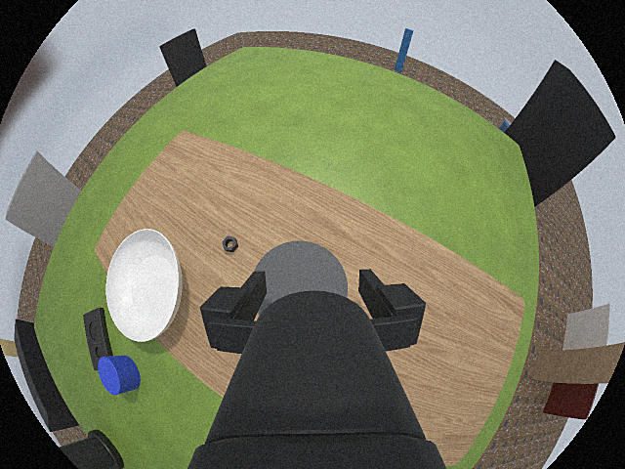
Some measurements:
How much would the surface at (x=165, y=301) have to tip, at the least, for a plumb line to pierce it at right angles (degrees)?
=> Approximately 0 deg.
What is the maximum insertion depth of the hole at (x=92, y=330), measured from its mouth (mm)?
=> Approximately 3 millimetres.
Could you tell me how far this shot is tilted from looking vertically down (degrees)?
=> Approximately 22 deg.
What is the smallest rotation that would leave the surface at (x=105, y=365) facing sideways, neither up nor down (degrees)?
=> Approximately 89 deg.
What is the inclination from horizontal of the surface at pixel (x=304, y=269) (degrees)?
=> Approximately 0 deg.
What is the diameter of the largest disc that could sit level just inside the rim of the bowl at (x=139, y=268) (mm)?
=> Approximately 133 millimetres.
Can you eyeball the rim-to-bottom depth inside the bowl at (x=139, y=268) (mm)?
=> Approximately 30 millimetres.
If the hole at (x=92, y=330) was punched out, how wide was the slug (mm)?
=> Approximately 28 millimetres.
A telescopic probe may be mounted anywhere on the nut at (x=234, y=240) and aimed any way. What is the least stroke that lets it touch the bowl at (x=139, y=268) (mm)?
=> Approximately 54 millimetres.
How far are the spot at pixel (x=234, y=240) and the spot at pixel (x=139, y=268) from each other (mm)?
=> Approximately 154 millimetres.
